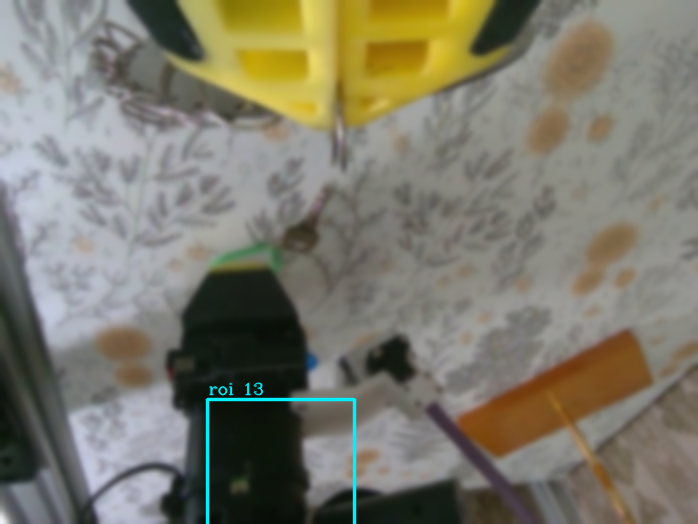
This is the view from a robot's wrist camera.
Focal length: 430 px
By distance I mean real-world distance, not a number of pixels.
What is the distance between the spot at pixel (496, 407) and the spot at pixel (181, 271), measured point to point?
38.0cm
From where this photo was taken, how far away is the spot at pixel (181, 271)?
28.6cm
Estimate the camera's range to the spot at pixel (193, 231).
26.8cm
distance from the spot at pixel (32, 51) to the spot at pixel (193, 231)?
11.8cm
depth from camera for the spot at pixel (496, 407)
48.2cm
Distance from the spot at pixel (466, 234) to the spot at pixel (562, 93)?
10.9cm
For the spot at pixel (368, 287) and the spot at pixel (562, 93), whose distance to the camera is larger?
the spot at pixel (368, 287)
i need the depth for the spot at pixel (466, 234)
31.4cm
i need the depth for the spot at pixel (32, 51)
19.1cm
